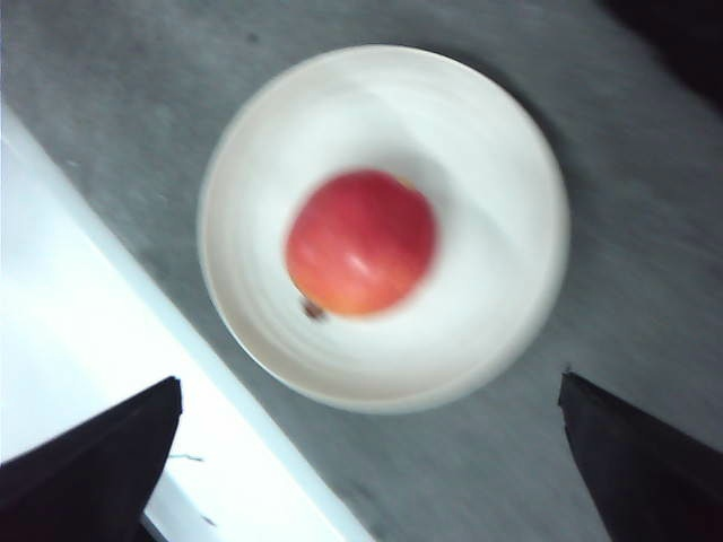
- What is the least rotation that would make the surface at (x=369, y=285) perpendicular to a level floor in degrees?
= 60
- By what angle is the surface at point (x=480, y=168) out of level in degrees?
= 20
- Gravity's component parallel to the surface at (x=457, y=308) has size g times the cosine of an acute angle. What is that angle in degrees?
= 79
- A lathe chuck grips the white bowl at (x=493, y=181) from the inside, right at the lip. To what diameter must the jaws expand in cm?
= 18.8
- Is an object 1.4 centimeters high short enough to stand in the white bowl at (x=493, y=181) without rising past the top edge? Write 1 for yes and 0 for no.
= 1
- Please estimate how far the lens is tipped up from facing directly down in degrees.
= 14
